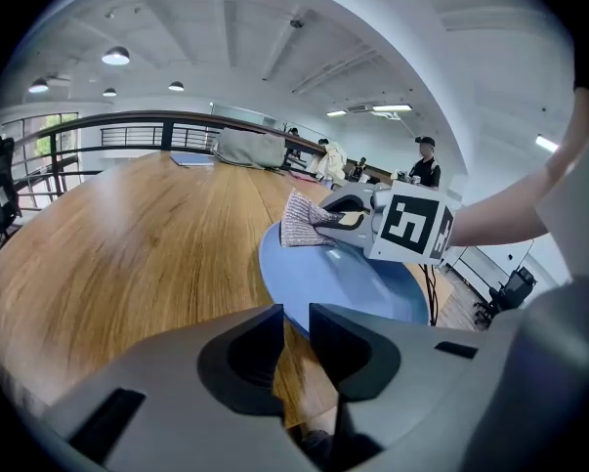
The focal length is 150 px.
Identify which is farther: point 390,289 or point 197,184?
point 197,184

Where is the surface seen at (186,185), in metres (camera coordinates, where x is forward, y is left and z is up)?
(0.315, 0.276, 0.127)

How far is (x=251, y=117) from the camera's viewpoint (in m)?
4.331

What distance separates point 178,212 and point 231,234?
0.113 m

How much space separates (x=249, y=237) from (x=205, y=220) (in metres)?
0.084

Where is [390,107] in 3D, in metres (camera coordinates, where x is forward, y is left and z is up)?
(2.462, -2.325, 3.151)

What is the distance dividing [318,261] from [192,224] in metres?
0.206

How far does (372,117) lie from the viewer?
3.699 meters

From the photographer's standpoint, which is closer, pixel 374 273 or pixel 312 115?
pixel 374 273

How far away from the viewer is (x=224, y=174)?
0.466m

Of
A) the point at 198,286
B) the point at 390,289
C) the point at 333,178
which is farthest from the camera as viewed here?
the point at 333,178

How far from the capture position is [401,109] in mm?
2291

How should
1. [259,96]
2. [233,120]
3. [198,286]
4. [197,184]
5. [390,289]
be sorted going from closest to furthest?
1. [198,286]
2. [390,289]
3. [197,184]
4. [233,120]
5. [259,96]

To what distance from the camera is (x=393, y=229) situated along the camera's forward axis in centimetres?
13.8

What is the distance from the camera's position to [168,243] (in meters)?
0.160

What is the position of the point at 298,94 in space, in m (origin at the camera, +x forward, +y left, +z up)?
(3.901, -0.102, 4.945)

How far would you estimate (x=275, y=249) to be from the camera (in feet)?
0.645

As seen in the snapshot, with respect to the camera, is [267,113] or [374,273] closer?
[374,273]

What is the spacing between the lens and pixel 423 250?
0.351 feet

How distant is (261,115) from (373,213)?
6.109m

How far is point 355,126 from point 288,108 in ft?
8.103

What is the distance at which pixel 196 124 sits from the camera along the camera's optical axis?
2.144 ft

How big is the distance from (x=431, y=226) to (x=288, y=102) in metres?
6.174
